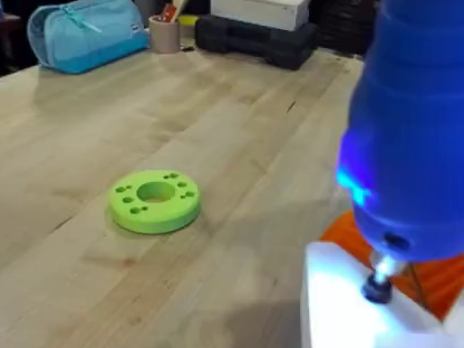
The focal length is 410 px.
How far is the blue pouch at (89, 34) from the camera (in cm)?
78.7
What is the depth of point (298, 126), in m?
0.653
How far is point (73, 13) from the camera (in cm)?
69.6
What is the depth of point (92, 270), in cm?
36.5
